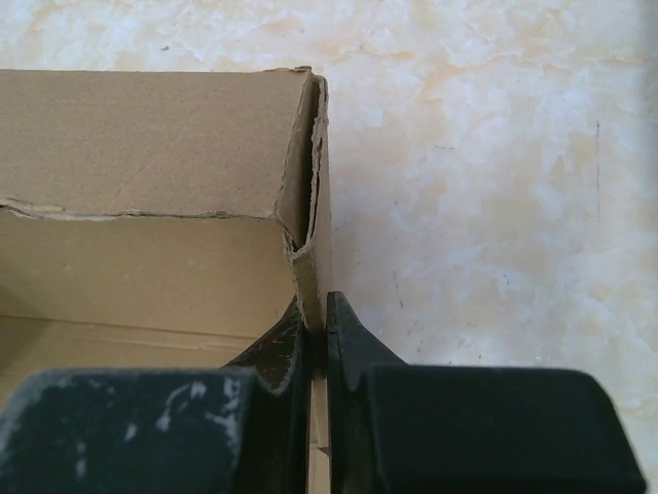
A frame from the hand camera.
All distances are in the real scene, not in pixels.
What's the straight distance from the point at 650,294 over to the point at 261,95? ~24.8 cm
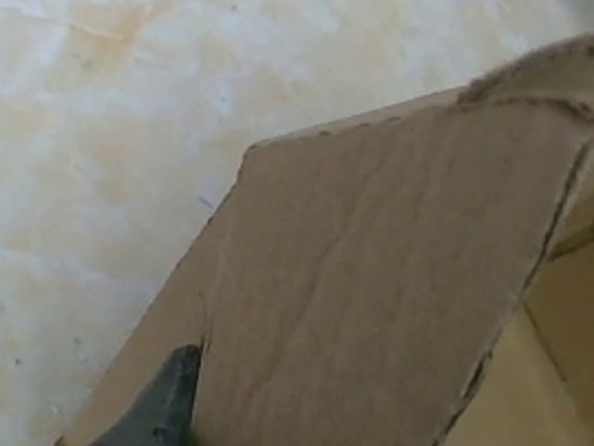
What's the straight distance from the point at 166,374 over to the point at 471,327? ~6.3 cm
